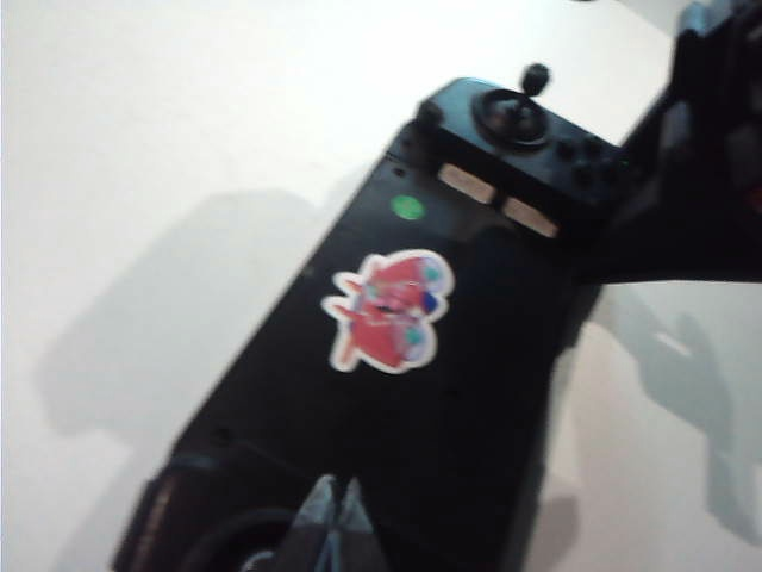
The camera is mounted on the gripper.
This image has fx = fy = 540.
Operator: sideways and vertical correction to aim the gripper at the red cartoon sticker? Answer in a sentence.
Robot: Adjust 1.1 centimeters right and 0.2 centimeters up.
